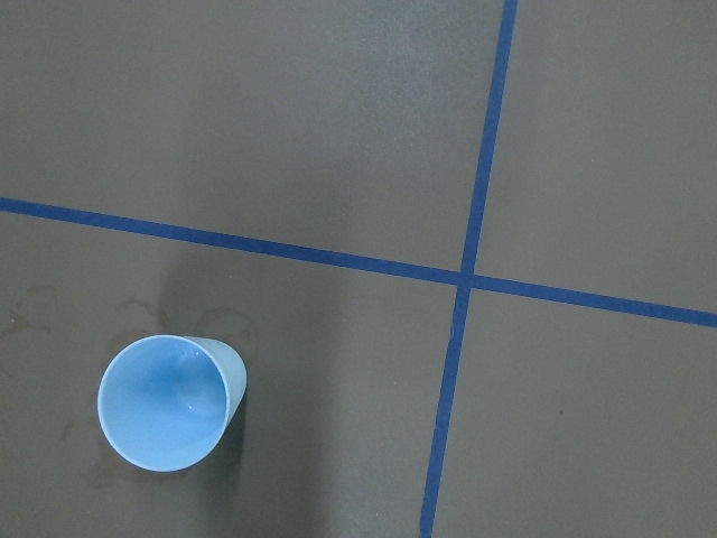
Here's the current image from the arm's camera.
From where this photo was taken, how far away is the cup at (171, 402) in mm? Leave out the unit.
366
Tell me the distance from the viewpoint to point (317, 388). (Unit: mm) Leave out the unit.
374
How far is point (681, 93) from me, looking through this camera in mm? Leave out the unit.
378
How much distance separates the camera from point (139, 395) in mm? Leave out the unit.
333
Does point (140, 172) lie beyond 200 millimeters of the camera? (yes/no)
Yes
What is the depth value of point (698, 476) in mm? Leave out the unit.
368
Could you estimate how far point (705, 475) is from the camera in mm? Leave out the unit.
368
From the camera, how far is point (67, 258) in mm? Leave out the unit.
381
